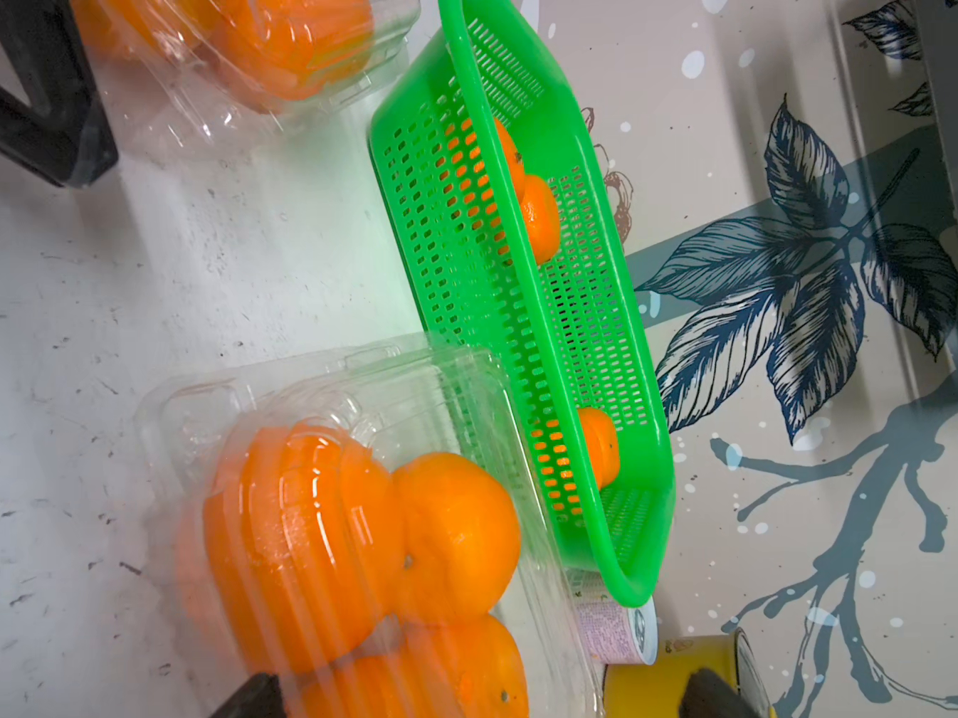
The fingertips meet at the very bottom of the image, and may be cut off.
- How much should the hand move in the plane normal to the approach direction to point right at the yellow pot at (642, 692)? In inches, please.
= 5.5 to the right / 12.0 down
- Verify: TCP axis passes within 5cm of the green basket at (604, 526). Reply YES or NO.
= NO
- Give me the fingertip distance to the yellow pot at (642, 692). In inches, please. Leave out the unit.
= 15.8
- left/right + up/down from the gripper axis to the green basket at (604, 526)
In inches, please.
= 2.6 to the right / 3.1 down
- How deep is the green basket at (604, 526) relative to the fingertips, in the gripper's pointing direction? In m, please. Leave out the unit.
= 0.152
